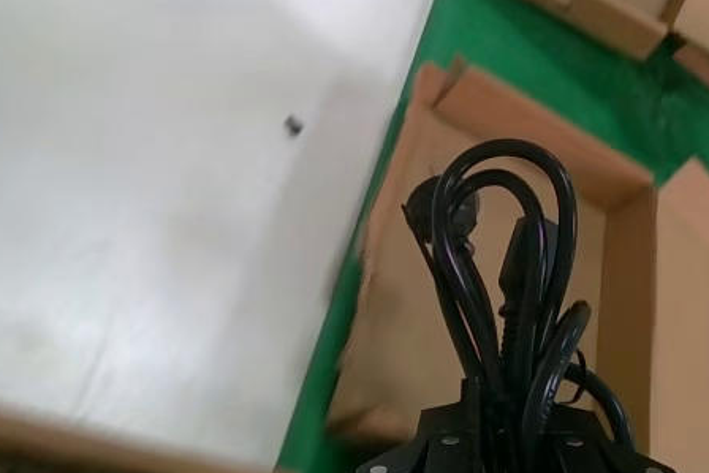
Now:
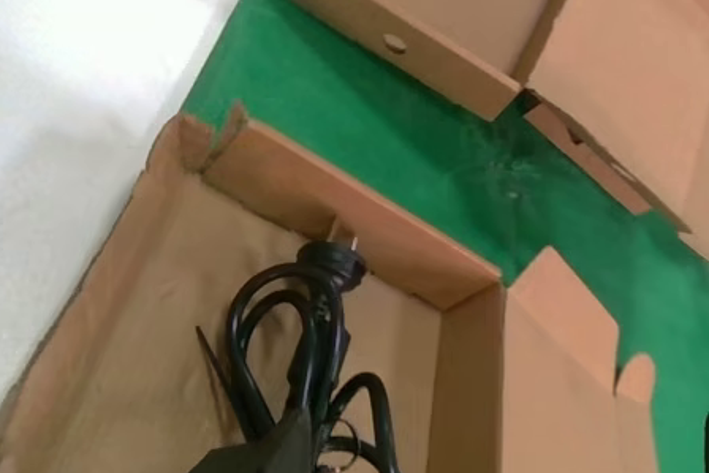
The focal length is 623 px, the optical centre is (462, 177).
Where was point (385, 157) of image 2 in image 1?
[557, 93]
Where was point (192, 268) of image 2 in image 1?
[433, 169]
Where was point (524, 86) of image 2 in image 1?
[671, 29]
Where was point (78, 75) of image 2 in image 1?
[349, 41]
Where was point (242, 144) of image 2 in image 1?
[463, 84]
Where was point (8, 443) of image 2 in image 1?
[366, 250]
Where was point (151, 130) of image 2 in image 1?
[396, 77]
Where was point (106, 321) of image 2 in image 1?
[391, 198]
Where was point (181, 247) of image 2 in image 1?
[425, 155]
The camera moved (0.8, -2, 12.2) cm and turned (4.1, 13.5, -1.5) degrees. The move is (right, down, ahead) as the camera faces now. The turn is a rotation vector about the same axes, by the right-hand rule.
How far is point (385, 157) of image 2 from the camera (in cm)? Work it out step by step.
Match in image 1: (557, 93)
Lens distortion: small
Corrected for the turn = (557, 93) rotated by (-4.1, -13.5, 1.5) degrees = (411, 139)
Parallax in x = 411 - 385 = 26 px
Pixels from centre = 411 - 462 = -51 px
Depth = (focal length · move right - pixels from centre · move ahead) / parallax = (623 · 0.8 - (-51) · 12.2) / 26 = (498.4 - (-622.2)) / 26 = 1120.6 / 26 = 43.1 cm
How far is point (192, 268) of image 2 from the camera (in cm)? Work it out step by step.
Match in image 1: (433, 169)
Lens distortion: small
Corrected for the turn = (433, 169) rotated by (-4.1, -13.5, 1.5) degrees = (281, 212)
Parallax in x = 281 - 192 = 89 px
Pixels from centre = 281 - 462 = -181 px
Depth = (focal length · move right - pixels from centre · move ahead) / parallax = (623 · 0.8 - (-181) · 12.2) / 89 = (498.4 - (-2208.2)) / 89 = 2706.6 / 89 = 30.4 cm
